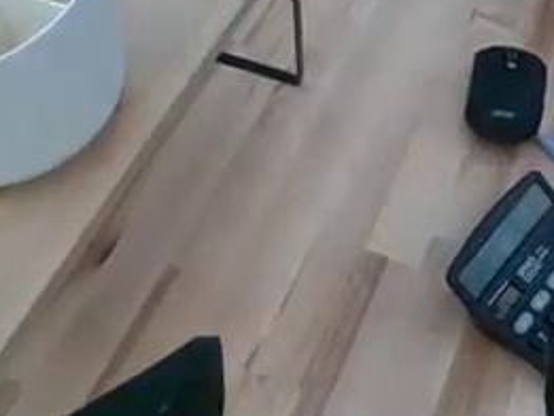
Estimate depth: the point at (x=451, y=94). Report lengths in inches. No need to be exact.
The camera is 24in from the point at (x=451, y=94).

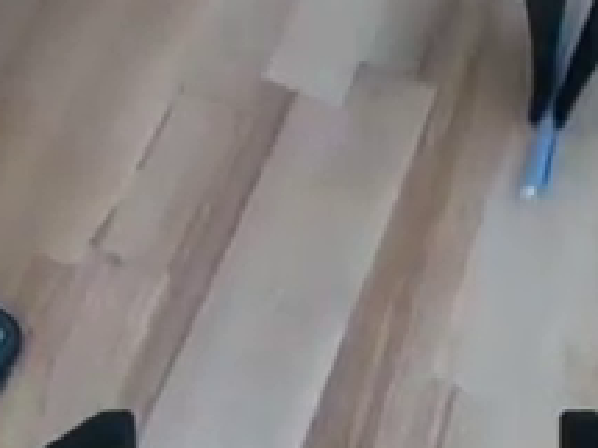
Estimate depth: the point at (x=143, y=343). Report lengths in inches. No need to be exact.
The camera is 17in from the point at (x=143, y=343).

